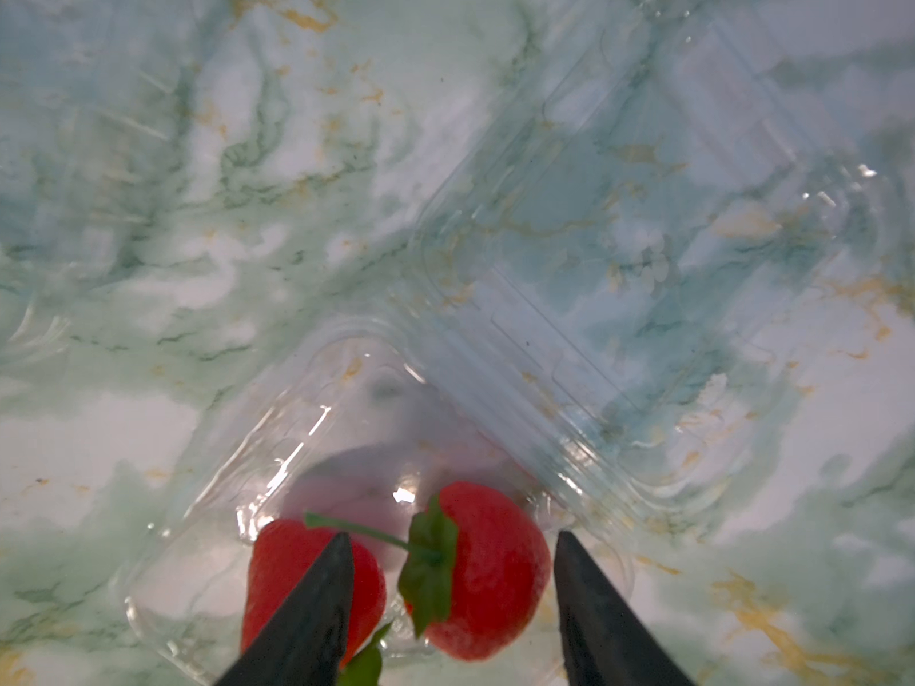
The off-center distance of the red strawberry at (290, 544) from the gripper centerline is 1.7 in left.
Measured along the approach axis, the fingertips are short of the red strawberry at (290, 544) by 0.4 in.
